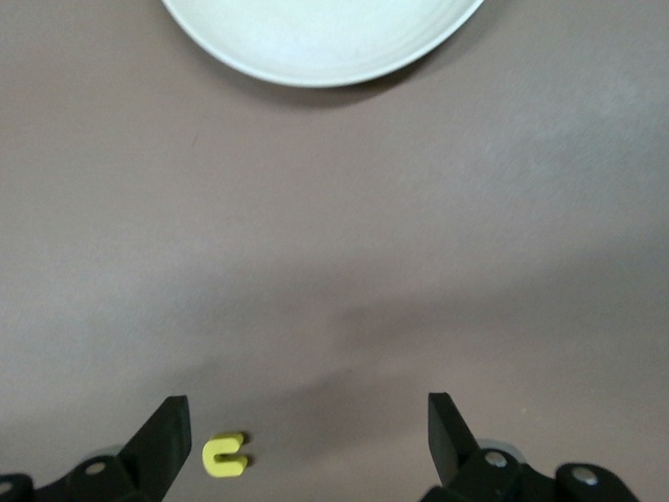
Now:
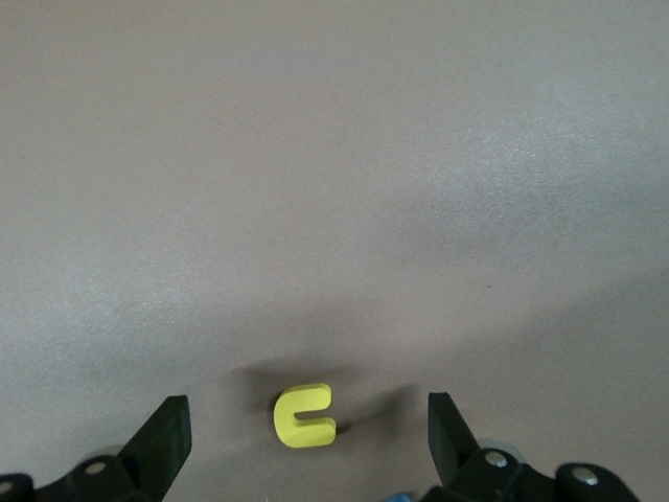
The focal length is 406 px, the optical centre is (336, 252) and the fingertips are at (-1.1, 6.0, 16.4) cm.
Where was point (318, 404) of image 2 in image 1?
[230, 449]
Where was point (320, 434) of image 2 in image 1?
[233, 468]
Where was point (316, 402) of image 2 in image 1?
[229, 447]
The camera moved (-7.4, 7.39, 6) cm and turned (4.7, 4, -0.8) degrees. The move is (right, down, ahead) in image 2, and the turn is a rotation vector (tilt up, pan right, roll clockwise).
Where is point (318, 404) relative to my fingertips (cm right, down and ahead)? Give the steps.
Match in image 1: (230, 449)
Lens distortion: small
Without the rotation = (230, 449) rotated by (-4.7, -4, 0.8) degrees = (190, 495)
Shift in x = 190 - 318 = -128 px
Pixels from centre = 190 - 336 = -146 px
Depth = (focal length · move right - pixels from centre · move ahead) / shift = (406 · (-7.4) - (-146) · 6) / (-128) = (-3004.4 - (-876)) / (-128) = -2128.4 / (-128) = 16.6 cm
Right of the camera = (x - centre x) · depth / focal length = (318 - 336) · 16.6 / 406 = -0.7 cm
Down from the camera = (y - centre y) · depth / focal length = (404 - 252) · 16.6 / 406 = 6.2 cm
From the fingertips = (right, down, depth) - fingertips = (-0.7, 6.2, 16.6) - (-1.1, 6.0, 16.4) = (0.4, 0.2, 0.2) cm
Would closing now pinch that exact spot? yes
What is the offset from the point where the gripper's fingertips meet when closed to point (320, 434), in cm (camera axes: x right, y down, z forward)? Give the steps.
Match in image 1: (233, 468)
Lens distortion: small
Without the rotation = (233, 468) rotated by (-4.7, -4, 0.8) degrees = (193, 516)
Shift in x = 193 - 320 = -127 px
Pixels from centre = 193 - 336 = -143 px
Depth = (focal length · move right - pixels from centre · move ahead) / shift = (406 · (-7.4) - (-143) · 6) / (-127) = (-3004.4 - (-858)) / (-127) = -2146.4 / (-127) = 16.9 cm
Right of the camera = (x - centre x) · depth / focal length = (320 - 336) · 16.9 / 406 = -0.7 cm
Down from the camera = (y - centre y) · depth / focal length = (434 - 252) · 16.9 / 406 = 7.6 cm
From the fingertips = (right, down, depth) - fingertips = (-0.7, 7.6, 16.9) - (-1.1, 6.0, 16.4) = (0.4, 1.6, 0.5) cm
Would closing now pinch that exact spot? maybe
